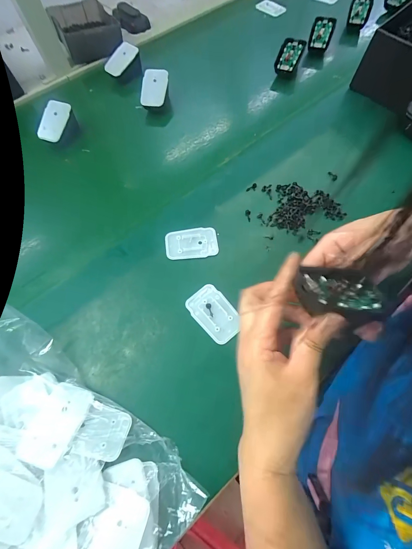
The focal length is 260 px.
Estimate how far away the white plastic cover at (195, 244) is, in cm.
35.1
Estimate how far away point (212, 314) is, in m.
0.310
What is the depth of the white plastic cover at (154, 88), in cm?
45.6
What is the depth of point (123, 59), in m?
0.491
